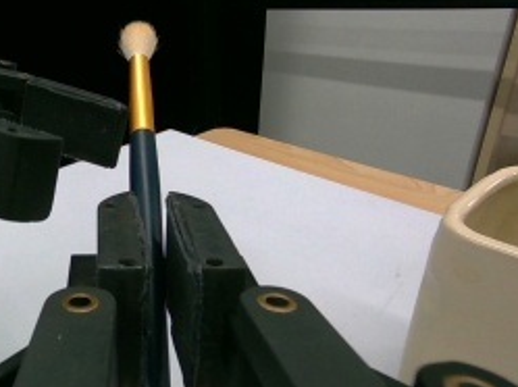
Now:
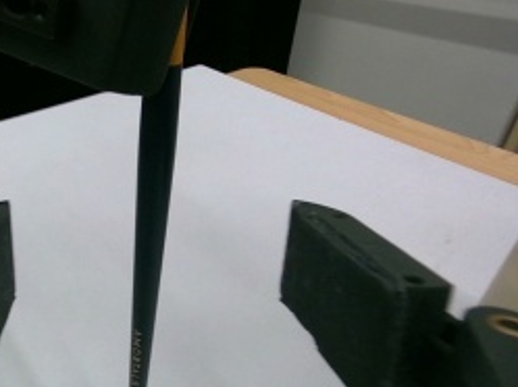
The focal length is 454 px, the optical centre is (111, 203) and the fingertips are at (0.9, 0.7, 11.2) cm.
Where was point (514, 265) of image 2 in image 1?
[425, 288]
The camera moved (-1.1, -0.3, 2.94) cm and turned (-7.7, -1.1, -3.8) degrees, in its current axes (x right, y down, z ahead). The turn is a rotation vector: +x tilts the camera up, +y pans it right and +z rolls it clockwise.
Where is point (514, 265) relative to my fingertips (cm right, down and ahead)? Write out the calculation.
Match in image 1: (425, 288)
Lens distortion: small
With the camera's turn undone = (425, 288) rotated by (7.7, 1.1, 3.8) degrees = (428, 247)
Parallax in x = 428 - 514 = -86 px
Pixels from centre = 428 - 111 = 317 px
Depth = (focal length * move right - pixels from centre * move ahead) / parallax = (454 * (-1.1) - 317 * 2.94) / (-86) = (-499.4 - 931.98) / (-86) = -1431.38 / (-86) = 16.6 cm
Right of the camera ≈ 14.9 cm
Down from the camera ≈ 2.3 cm
From the fingertips = (right, down, depth) - fingertips = (14.9, 2.3, 16.6) - (0.9, 0.7, 11.2) = (14.0, 1.6, 5.4) cm
Is that point where the fingertips would close? no
